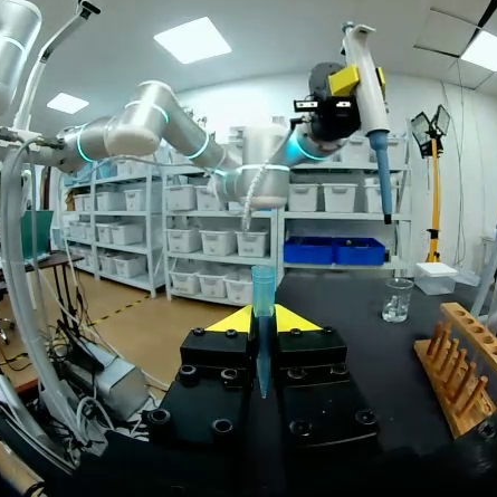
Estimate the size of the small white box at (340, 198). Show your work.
True size: about 22.9 cm
Opposite edges: (340, 183), (340, 211)
Apparent size = 211 - 183 = 28 px
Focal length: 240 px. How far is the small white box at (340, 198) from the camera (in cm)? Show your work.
Depth = focal length * true size / apparent size = 240 * 22.9 / 28 = 196.3 cm
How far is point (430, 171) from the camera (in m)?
2.051
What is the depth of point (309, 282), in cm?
74.6
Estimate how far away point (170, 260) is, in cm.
243.7
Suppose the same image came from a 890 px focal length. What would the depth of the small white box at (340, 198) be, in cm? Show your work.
Depth = focal length * true size / apparent size = 890 * 22.9 / 28 = 727.9 cm
